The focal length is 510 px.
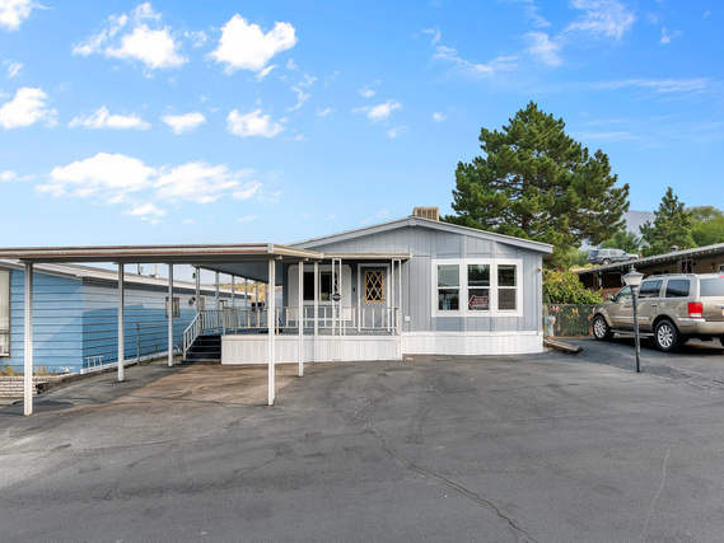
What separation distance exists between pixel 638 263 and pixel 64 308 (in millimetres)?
21864

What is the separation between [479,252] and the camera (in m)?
14.1

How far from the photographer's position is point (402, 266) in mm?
14482

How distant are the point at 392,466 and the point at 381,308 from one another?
8538 millimetres

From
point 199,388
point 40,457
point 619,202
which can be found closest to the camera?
point 40,457

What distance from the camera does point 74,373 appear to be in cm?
1307

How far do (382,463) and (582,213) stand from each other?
27317 millimetres

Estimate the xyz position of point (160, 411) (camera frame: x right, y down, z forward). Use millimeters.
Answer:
(-3299, 2299, 8489)

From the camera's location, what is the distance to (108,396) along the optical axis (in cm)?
1002

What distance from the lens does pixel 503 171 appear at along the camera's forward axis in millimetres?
29093

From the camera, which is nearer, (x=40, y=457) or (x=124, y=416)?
(x=40, y=457)

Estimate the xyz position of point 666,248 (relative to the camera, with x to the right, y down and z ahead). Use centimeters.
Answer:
(2501, -188, 4138)

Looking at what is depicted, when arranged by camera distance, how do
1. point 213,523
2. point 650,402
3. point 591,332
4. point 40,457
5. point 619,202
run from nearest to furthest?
point 213,523, point 40,457, point 650,402, point 591,332, point 619,202

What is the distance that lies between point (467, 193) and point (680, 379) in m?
21.1

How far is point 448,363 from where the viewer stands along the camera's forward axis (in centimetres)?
1253

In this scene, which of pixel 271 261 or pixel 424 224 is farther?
pixel 424 224

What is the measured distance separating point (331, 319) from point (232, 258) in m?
5.94

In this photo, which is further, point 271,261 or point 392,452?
point 271,261

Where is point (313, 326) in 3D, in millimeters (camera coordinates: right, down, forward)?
(-1371, 1557, 14588)

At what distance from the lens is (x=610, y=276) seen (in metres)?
29.2

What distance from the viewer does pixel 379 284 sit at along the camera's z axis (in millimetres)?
14663

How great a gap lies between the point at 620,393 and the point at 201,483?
6.94m

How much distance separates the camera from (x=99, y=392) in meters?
10.5
